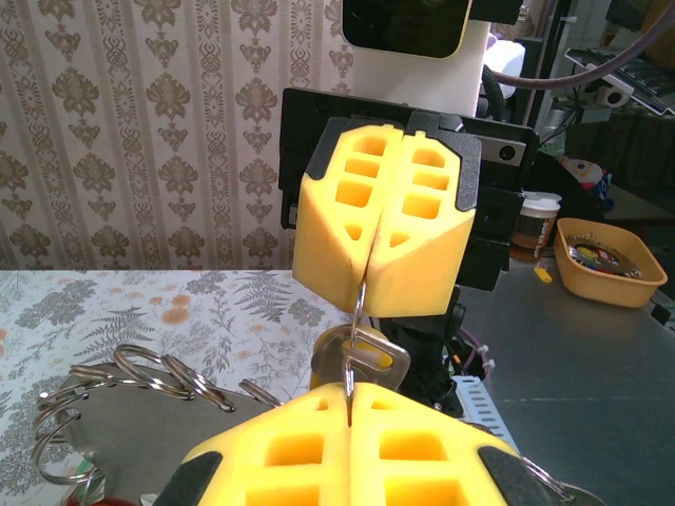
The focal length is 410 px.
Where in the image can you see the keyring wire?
(359,317)

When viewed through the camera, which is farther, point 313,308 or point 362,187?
point 313,308

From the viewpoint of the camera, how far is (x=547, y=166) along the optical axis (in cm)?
120.9

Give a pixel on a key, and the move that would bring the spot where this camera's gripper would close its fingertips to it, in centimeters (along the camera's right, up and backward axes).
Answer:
(369, 357), offset (0.6, 0.6, -1.8)

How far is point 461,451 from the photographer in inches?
2.49

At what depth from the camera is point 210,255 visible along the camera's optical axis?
0.816 meters

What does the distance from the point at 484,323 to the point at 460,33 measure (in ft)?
1.998

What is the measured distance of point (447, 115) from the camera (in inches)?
5.85

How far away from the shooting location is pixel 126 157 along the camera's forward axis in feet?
2.310

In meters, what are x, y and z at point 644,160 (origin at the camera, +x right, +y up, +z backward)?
(2.546, 0.779, -3.405)

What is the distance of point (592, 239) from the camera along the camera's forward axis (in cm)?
88.9

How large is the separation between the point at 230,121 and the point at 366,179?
641 mm

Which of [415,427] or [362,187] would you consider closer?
[415,427]

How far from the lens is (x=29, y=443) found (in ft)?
1.441

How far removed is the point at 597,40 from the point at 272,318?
684 mm

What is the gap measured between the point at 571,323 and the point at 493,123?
64.8 cm

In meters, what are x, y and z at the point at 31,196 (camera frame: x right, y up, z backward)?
(-0.549, 0.101, -0.720)

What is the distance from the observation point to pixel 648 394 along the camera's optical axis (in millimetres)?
561

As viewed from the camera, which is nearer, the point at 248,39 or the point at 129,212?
the point at 248,39
